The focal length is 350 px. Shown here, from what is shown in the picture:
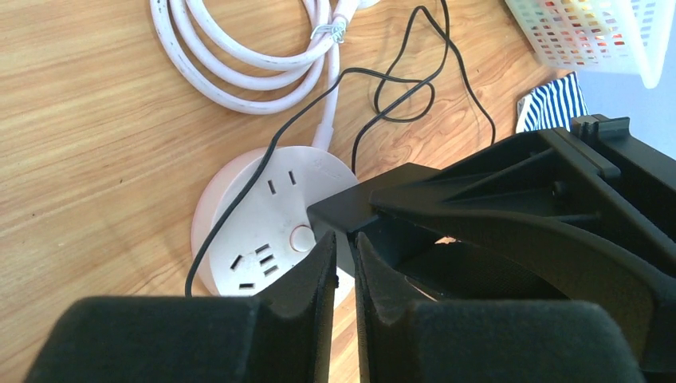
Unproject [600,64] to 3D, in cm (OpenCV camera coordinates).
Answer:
(26.8, -13.6, 35.5)

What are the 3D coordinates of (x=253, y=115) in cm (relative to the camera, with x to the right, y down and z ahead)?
(-5.1, -4.5, 19.4)

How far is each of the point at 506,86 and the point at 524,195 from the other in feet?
0.951

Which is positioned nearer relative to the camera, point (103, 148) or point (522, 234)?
point (522, 234)

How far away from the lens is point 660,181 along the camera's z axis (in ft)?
0.311

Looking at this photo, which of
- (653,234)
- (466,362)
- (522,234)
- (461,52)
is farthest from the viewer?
(461,52)

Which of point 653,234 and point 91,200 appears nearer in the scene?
point 653,234

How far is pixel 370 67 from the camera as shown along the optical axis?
246mm

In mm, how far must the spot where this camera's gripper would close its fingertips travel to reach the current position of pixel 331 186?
53

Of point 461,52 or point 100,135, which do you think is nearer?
point 100,135

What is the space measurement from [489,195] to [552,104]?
1.215 feet

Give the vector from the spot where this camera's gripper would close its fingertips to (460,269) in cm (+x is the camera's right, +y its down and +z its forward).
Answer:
(5.4, 1.5, 0.7)

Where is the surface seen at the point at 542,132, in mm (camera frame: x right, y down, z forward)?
(81, -26, 139)

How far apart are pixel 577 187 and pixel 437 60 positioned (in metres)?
0.217

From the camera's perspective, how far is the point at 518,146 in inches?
5.72

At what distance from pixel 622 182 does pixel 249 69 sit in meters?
0.176

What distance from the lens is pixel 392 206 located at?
0.150 metres

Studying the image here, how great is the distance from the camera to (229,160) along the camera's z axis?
0.616ft

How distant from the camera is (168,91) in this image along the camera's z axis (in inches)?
6.53

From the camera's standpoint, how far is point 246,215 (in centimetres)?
16.8

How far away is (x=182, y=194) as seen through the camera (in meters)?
0.174

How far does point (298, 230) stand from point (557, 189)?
4.78 inches

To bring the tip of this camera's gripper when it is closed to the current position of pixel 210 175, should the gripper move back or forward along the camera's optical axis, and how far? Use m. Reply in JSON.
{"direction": "forward", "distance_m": 0.032}

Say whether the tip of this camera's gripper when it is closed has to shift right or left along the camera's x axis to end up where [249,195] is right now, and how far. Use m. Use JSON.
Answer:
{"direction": "left", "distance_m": 0.045}

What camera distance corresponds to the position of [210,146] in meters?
0.181

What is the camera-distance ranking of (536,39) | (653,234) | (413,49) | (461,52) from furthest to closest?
(536,39)
(461,52)
(413,49)
(653,234)

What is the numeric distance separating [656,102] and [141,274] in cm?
67.1
